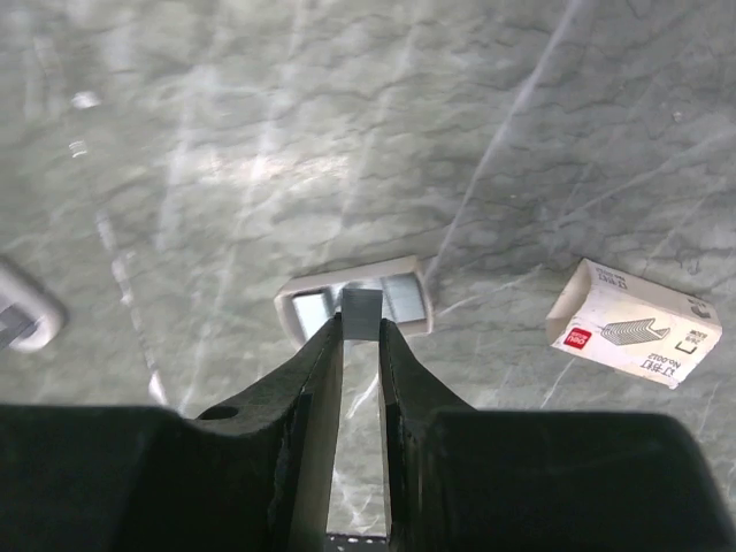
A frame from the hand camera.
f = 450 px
Tell me the distance between the staple box at pixel (635, 323) and the pale open tray at pixel (412, 301). Give it in centimeters.
Answer: 8.3 centimetres
Give an estimate of the distance between the small grey tray at pixel (344, 274) and the grey marbled table at pixel (231, 138). Give it in centimeters.
Answer: 6.5 centimetres
Is the spot at pixel (576, 131) more in the foreground than the pale open tray at pixel (412, 301)?
Answer: yes
Where along the depth axis is the small grey tray at pixel (344, 274), counting from the camera? Give it in centimeters.
Answer: 18.2 centimetres
Where along the depth axis is the grey marbled table at pixel (231, 138), counting from the camera? Give it in centimeters.
Answer: 16.1 centimetres
Estimate the distance between the camera and the spot at pixel (590, 35). Give it in centimeters.
Answer: 13.6 centimetres
What's the range from the camera to the spot at pixel (635, 130)? Give it in centimeters.
Answer: 14.8 centimetres
Figure out whether the spot at pixel (215, 508) or the staple box at pixel (635, 323) is nearer the camera.
Answer: the spot at pixel (215, 508)
